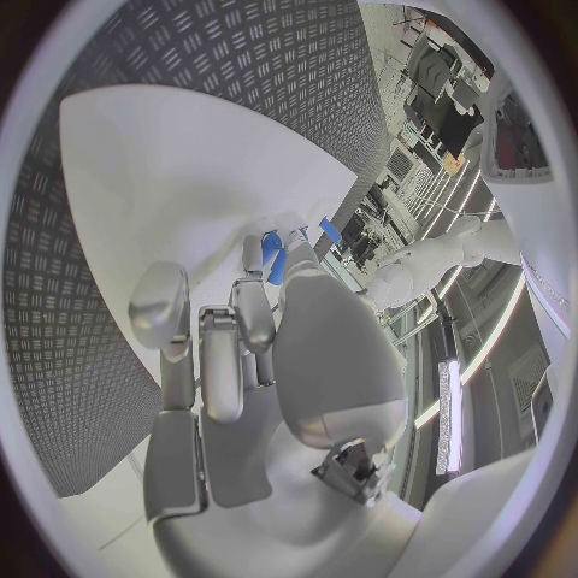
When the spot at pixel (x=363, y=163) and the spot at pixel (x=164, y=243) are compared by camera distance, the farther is the spot at pixel (x=363, y=163).
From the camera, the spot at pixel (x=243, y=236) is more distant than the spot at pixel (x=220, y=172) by 5.5cm.
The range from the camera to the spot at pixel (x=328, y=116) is 10.8cm.
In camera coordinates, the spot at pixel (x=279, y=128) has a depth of 8.5cm.
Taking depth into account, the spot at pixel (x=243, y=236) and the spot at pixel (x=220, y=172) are 5.7cm apart.
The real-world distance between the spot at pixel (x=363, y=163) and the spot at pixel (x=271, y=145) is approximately 27.6cm.
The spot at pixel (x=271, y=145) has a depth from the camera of 9.0cm.
